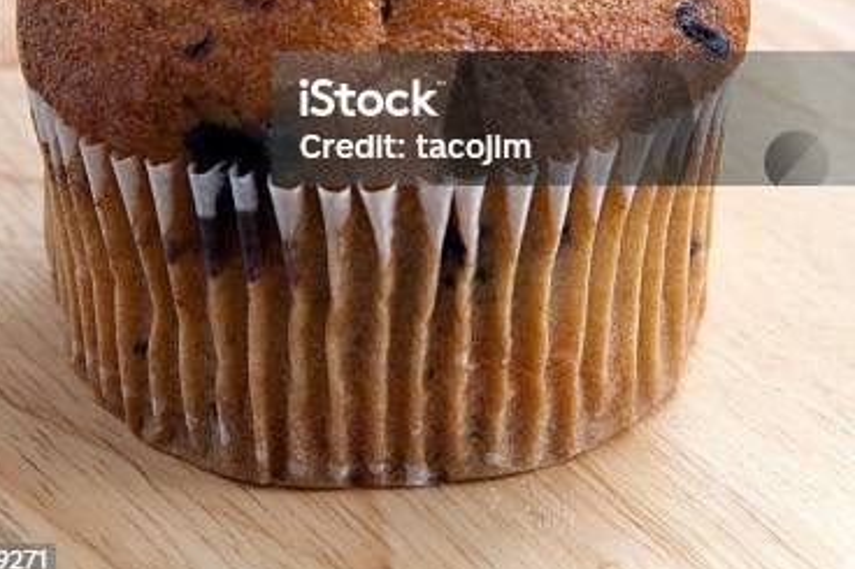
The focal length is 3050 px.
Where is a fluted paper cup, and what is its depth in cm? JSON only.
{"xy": [379, 305], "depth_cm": 31.5}
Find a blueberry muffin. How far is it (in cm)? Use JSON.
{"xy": [361, 263], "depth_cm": 31.4}
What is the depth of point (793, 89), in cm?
38.8
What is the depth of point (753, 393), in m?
0.341
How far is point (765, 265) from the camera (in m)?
0.360
